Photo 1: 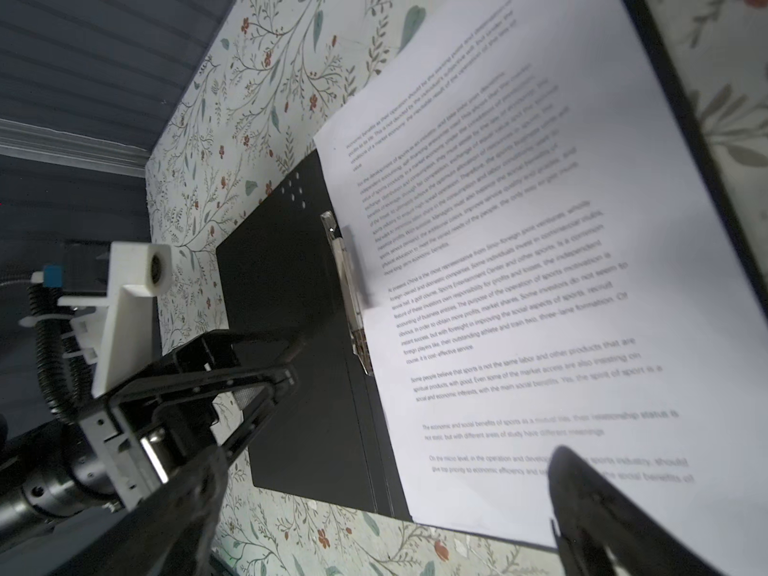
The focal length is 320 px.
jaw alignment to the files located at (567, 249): Right by 95mm and up by 26mm.
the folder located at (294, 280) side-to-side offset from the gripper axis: Left by 95mm.
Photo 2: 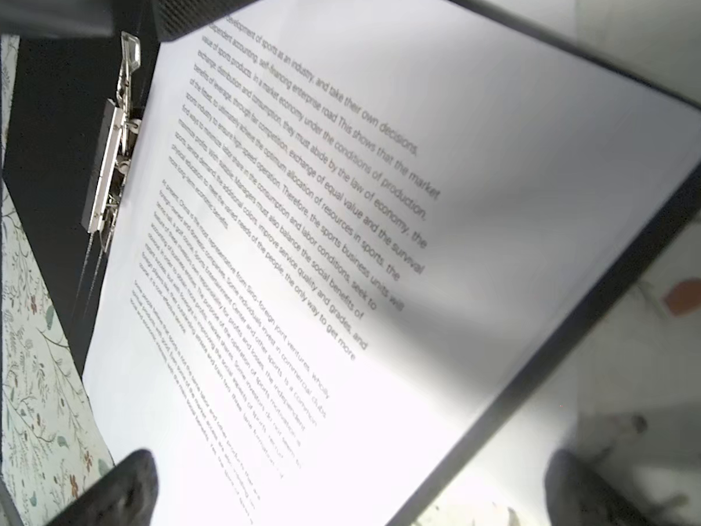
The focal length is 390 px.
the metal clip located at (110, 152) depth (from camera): 229mm.
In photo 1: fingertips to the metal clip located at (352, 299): 193mm.
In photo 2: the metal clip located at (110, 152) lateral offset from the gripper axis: Left by 139mm.
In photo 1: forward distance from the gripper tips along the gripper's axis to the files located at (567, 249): 95mm.
